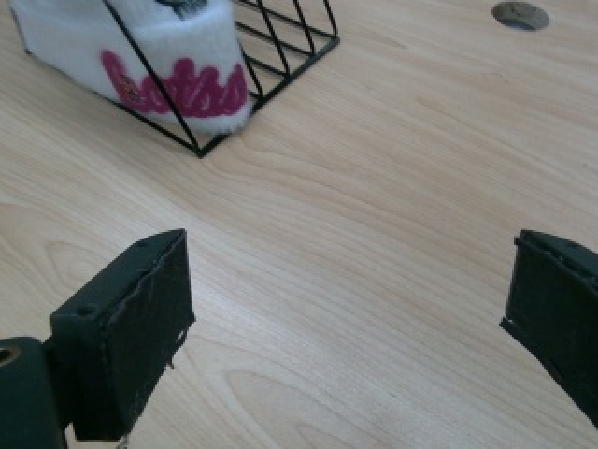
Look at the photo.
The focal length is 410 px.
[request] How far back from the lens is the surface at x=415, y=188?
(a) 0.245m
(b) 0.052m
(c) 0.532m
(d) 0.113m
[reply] (a) 0.245m
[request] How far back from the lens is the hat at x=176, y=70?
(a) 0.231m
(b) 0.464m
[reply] (a) 0.231m
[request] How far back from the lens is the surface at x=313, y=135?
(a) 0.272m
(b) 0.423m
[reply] (a) 0.272m
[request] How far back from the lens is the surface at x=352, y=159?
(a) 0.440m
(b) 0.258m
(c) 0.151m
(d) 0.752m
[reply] (b) 0.258m
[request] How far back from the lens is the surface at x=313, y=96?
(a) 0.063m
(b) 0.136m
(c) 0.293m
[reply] (c) 0.293m
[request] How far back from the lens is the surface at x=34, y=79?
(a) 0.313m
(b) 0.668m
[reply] (a) 0.313m
